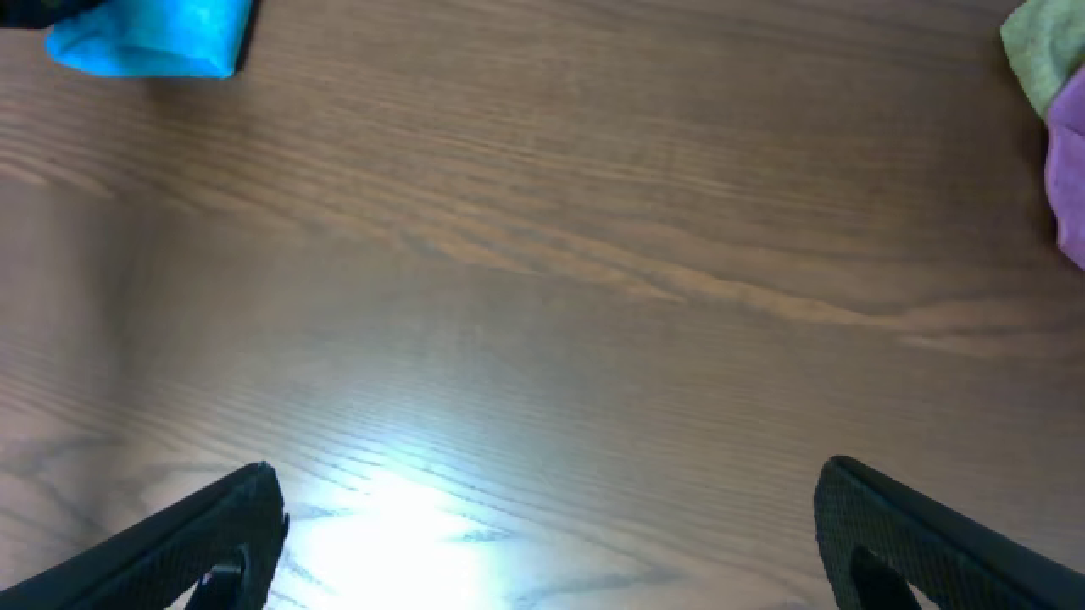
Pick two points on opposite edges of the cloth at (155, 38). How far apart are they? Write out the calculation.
Actual span ≈ 14.2 cm
Edges: (48, 38), (243, 38)
Apparent span = 243 − 48 = 195 px
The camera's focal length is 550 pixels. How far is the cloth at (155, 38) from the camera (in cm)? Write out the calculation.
Distance from the camera = focal length × actual span / apparent span = 550 × 14.2 / 195 = 40.1 cm
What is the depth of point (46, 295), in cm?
43.5
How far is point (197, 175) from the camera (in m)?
0.430
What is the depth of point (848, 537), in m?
0.085
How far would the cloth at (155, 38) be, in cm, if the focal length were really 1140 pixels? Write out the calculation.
Distance from the camera = focal length × actual span / apparent span = 1140 × 14.2 / 195 = 83.0 cm
